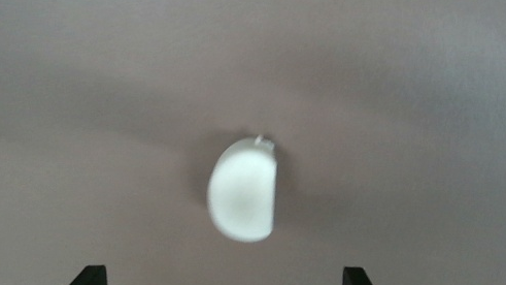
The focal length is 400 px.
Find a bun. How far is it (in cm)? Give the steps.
Position in the image: (244, 193)
Endpoints: (238, 240), (244, 138)
Size in pixels = sqrt((244 - 238)**2 + (240 - 138)**2) = 102 px
Physical size ~ 6.5 cm
Depth = focal length * physical size / size in pixels = 400 * 6.5 / 102 = 25.5 cm
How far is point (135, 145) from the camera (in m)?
0.272
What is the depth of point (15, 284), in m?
0.308
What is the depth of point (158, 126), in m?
0.267
